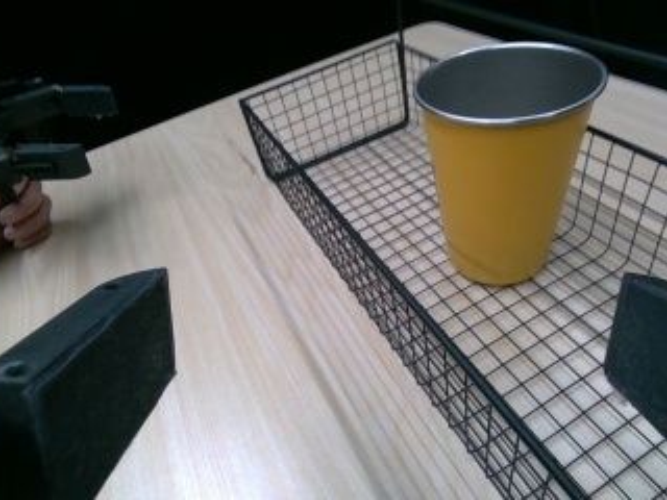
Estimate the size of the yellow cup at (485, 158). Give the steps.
Real size ≈ 12.3 cm
Edge pixels: (450, 260), (525, 43)
Size in the image = √((525 − 450)² + (260 − 43)²) = 230 px
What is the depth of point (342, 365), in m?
0.250
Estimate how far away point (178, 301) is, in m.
0.314
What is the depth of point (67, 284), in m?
0.350
